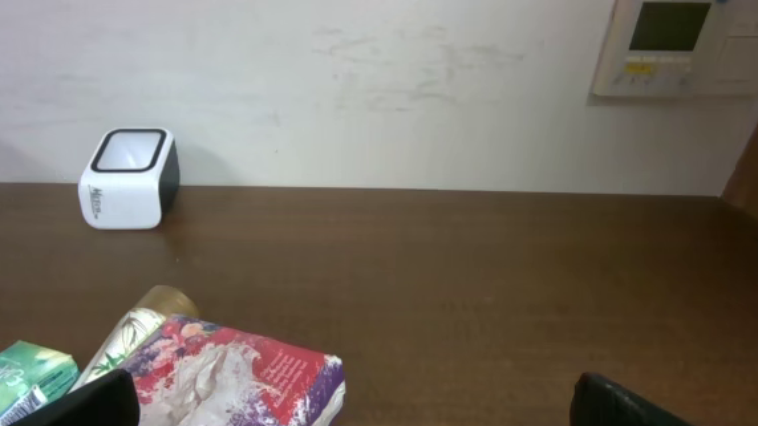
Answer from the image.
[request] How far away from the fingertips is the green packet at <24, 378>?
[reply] Something like 27.7 centimeters.
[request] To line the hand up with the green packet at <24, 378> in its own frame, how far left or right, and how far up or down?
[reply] Shift 20.7 centimeters left and 12.3 centimeters down.
